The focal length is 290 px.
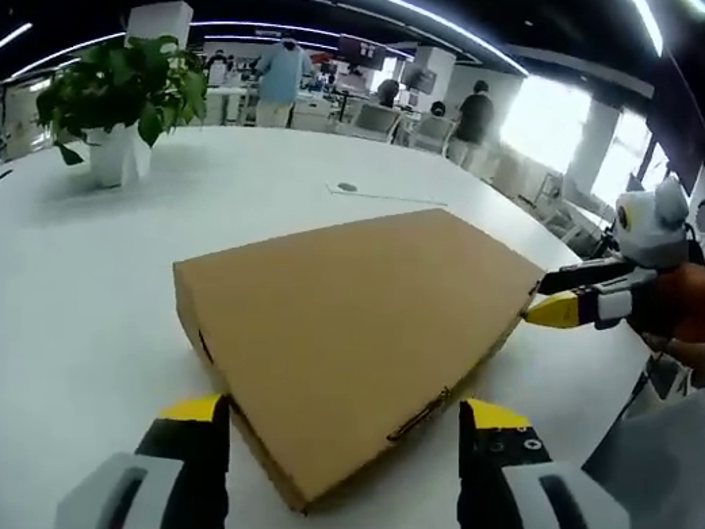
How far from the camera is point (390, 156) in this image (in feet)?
3.01

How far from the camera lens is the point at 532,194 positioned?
12.735 ft

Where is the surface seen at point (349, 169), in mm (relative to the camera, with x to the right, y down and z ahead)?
(-6, -238, 691)

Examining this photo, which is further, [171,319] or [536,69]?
[536,69]

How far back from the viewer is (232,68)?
4.03 metres

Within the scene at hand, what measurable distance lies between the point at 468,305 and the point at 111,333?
30.0 cm

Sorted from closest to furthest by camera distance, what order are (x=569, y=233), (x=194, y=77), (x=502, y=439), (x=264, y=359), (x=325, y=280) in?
(x=502, y=439) < (x=264, y=359) < (x=325, y=280) < (x=194, y=77) < (x=569, y=233)

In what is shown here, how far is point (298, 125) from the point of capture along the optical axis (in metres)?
2.70

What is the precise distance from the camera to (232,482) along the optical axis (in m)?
0.13

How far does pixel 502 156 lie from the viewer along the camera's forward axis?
391.4cm

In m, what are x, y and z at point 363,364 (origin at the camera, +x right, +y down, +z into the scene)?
(0.005, 0.043, 0.118)

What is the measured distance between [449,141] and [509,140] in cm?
196.3

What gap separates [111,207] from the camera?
342 mm

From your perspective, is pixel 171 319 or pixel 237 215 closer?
pixel 171 319

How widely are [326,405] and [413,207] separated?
525 mm

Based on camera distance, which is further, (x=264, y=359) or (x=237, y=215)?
(x=237, y=215)

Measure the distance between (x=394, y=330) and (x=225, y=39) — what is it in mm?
6918

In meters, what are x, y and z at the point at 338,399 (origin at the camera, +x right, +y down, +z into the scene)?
(-0.005, 0.052, 0.102)

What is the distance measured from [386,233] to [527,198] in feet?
15.89

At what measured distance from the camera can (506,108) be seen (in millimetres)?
4003

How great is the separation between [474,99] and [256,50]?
4.71 meters

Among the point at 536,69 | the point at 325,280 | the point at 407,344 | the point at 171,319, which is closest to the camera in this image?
the point at 407,344

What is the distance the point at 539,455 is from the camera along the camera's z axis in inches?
2.27
